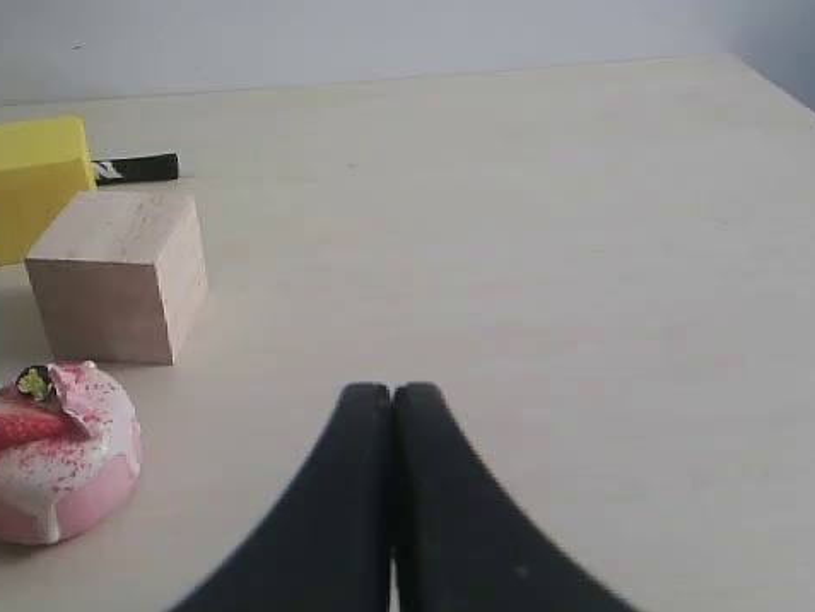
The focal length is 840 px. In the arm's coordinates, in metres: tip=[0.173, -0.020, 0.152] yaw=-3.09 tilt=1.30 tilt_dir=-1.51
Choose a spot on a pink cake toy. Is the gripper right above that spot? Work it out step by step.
Pink cake toy: pixel (43, 450)
Where the gripper would land: below the image
Error right in the image ≈ -0.122 m
Error up in the image ≈ 0.116 m
Image right, in the arm's axes = (cos(yaw), sin(yaw)) = (cos(-3.09), sin(-3.09)) = (-0.999, -0.052)
Image up, in the arm's axes = (-sin(yaw), cos(yaw)) = (0.052, -0.999)
Move = error right × image right + error up × image up = -0.122 × (-0.999, -0.052) + 0.116 × (0.052, -0.999) = (0.128, -0.110) m
Target = tip + move = (0.173, -0.020) + (0.128, -0.110) = (0.301, -0.130) m
Length of the move = √(0.128² + (-0.110)²) = 0.169 m
Lined up (within 0.02 m)? 0.169 ≥ 0.02, so no
